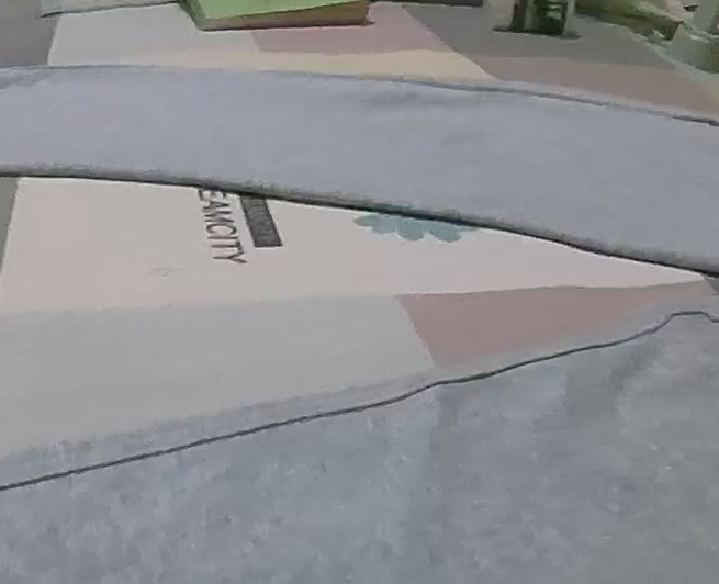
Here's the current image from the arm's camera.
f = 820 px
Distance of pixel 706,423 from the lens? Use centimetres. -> 30 centimetres
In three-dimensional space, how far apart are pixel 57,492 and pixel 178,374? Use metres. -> 0.07 metres
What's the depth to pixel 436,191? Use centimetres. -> 45 centimetres
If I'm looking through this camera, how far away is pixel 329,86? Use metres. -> 0.58 metres
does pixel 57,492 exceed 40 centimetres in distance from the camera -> no
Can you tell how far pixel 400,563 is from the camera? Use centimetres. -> 23 centimetres
